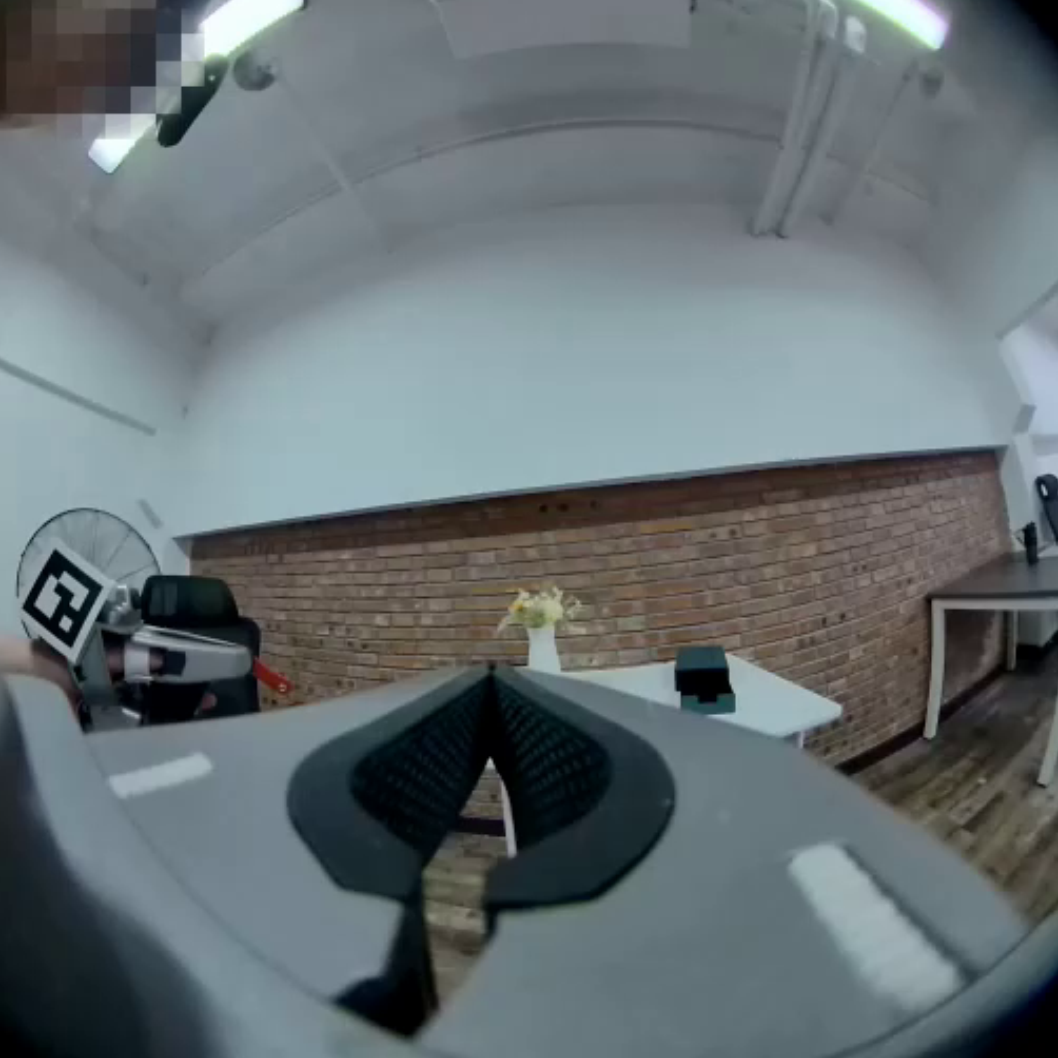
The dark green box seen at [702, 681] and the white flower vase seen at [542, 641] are 459 millimeters apart.
